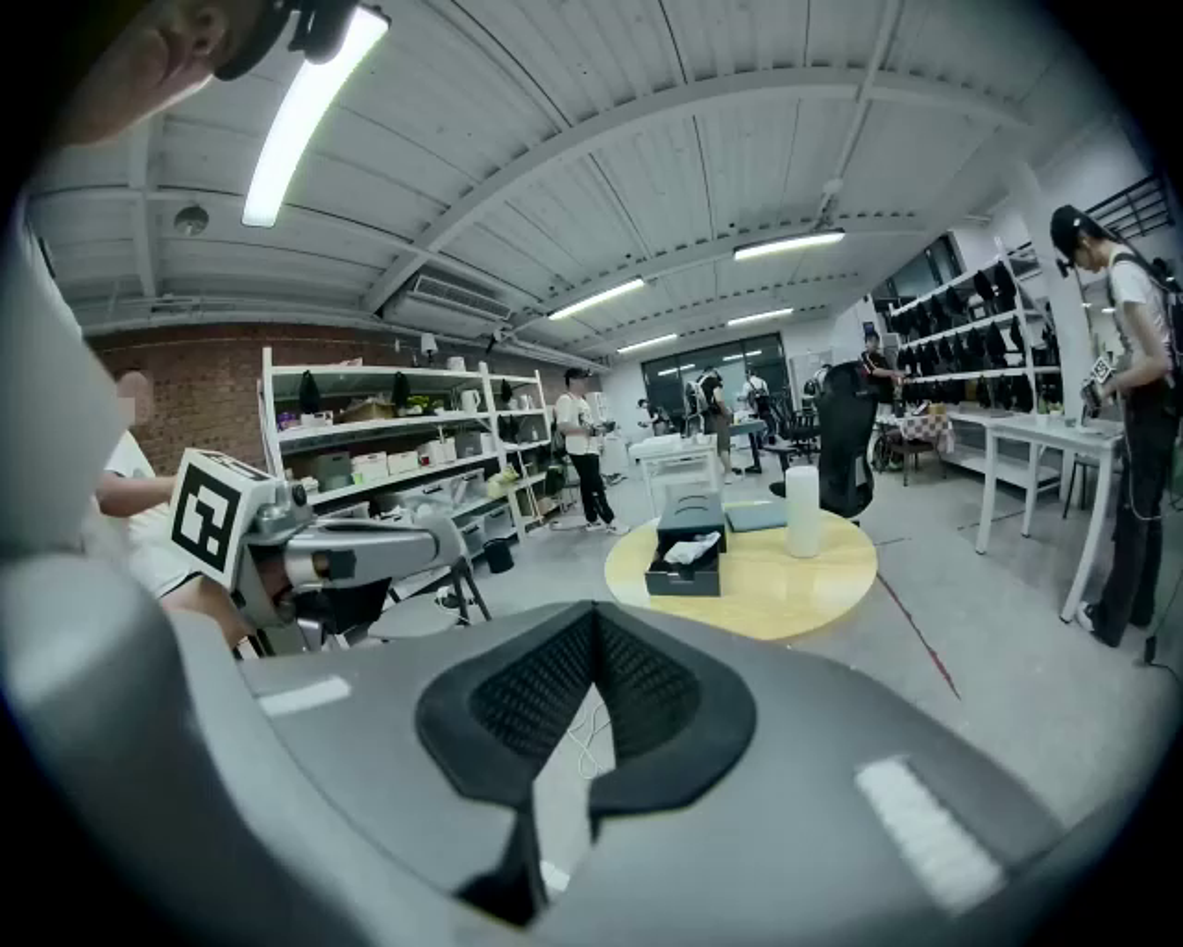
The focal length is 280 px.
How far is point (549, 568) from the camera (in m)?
2.31
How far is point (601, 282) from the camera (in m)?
3.10
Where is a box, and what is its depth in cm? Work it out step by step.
Location: (695, 515)
Edges: (658, 523), (723, 523)
Apparent size = 723 − 658 = 65 px
Physical size ≈ 15.0 cm
Distance = focal length × physical size / apparent size = 280 × 15.0 / 65 = 64.6 cm
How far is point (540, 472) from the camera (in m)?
3.56
